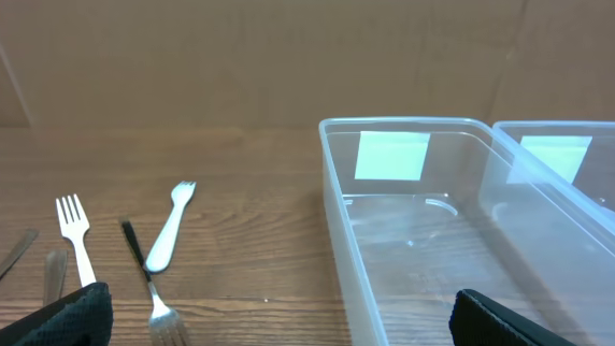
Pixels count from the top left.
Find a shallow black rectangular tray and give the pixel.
There isn't a shallow black rectangular tray in this view.
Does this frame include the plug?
No
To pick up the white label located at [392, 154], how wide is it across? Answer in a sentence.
To grasp the white label located at [392, 154], the gripper must open about 0.082 metres.
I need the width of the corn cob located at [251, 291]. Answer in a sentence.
I can't spot any corn cob.
